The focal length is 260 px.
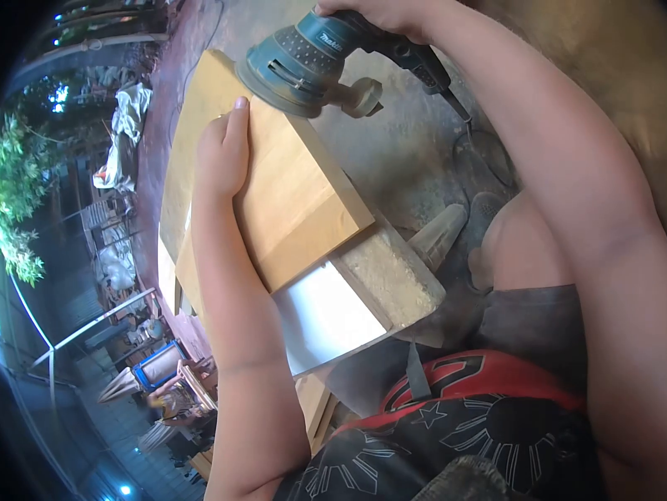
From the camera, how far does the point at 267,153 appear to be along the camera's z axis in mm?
257

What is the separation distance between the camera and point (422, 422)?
0.669 ft

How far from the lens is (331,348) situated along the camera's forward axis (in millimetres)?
354

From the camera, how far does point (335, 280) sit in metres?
0.30

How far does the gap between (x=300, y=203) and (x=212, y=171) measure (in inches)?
4.28

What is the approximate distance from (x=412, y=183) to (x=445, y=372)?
571 mm

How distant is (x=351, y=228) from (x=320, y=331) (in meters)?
0.19

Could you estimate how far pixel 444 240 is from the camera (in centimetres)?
40.8

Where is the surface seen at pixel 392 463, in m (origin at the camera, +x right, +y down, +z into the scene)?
(0.045, 0.184, 0.161)

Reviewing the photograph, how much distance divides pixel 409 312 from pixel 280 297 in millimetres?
193

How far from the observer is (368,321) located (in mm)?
294

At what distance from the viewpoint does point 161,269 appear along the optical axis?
976 mm

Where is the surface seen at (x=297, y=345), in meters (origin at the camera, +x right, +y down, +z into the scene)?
(-0.061, 0.152, 0.394)

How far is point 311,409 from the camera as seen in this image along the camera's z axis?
0.77 meters

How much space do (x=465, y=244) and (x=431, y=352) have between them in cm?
34.4

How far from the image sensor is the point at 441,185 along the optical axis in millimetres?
671

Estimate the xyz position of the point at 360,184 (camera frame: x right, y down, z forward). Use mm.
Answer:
(84, -214, 807)

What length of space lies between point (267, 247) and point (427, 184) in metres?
0.56
